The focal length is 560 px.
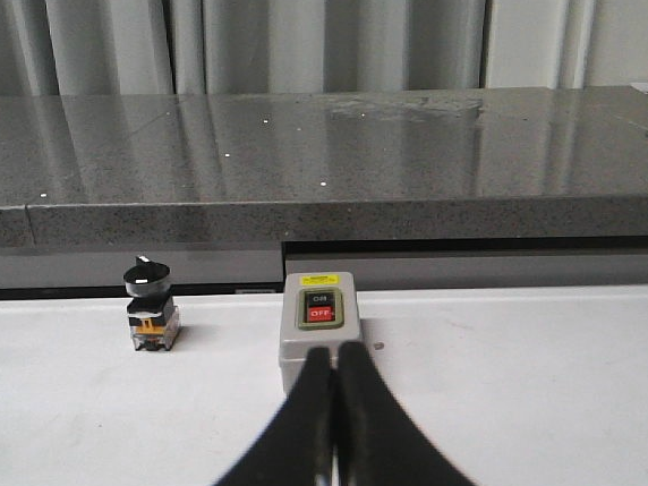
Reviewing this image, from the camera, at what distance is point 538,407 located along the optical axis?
15.03 inches

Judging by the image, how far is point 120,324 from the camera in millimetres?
495

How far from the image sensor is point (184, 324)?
0.491 m

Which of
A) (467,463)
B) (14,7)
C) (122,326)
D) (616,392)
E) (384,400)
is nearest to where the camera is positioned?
(384,400)

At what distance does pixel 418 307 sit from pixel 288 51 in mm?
726

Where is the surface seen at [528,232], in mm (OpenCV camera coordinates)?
(183, -9, 498)

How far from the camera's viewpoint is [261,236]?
1.661 ft

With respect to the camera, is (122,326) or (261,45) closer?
(122,326)

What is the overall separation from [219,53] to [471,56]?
47.2 cm

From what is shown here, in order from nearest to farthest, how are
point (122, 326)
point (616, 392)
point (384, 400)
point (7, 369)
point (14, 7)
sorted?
point (384, 400) → point (616, 392) → point (7, 369) → point (122, 326) → point (14, 7)

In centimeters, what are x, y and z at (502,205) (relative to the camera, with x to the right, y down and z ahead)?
(15.7, -3.3, 48.9)

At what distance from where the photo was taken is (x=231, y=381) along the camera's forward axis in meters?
0.419

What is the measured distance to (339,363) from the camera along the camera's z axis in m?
0.104

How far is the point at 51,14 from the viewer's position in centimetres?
100.5

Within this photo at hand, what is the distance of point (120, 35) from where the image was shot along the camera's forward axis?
102.6cm

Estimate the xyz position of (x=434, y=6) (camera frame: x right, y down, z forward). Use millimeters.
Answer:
(204, -436, 1024)

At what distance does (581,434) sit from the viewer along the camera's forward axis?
1.175 ft

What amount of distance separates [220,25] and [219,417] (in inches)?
32.27

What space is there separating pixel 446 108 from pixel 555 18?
12.62 inches

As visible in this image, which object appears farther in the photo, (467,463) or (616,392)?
(616,392)

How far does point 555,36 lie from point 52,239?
0.914 meters

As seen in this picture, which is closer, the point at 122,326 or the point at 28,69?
the point at 122,326

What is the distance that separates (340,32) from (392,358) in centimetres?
78.9
